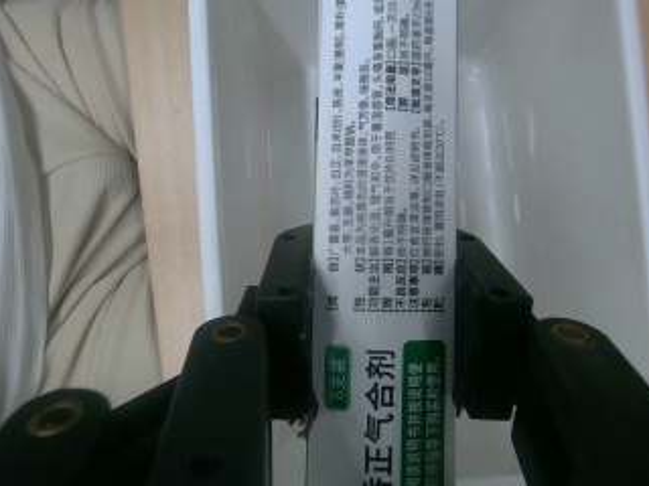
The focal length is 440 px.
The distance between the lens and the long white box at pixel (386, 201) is 4 inches.
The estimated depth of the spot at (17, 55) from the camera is 13 inches.
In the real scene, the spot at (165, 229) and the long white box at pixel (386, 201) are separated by 9 inches, point to point.
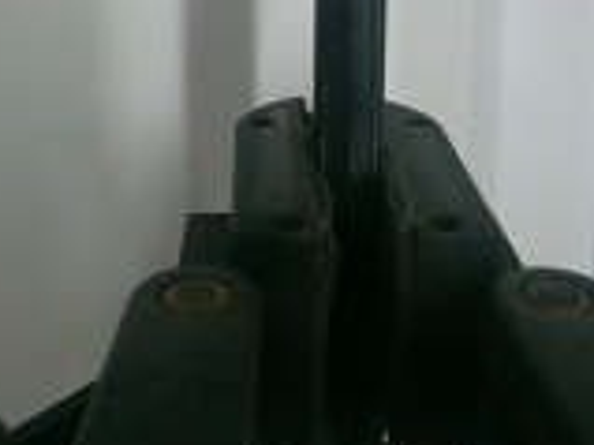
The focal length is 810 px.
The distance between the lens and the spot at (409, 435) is 3 inches.
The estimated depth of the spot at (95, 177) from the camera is 6 inches.
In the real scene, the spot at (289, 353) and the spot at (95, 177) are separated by 3 inches, point to point.
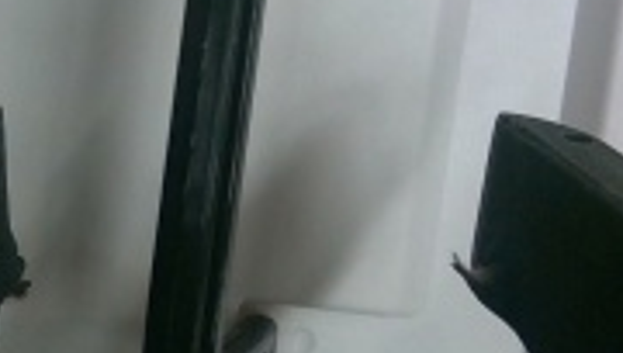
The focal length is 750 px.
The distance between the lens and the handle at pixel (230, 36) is 3 inches.
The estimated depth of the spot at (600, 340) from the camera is 3 inches.
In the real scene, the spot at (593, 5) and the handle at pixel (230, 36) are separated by 4 inches, point to point.
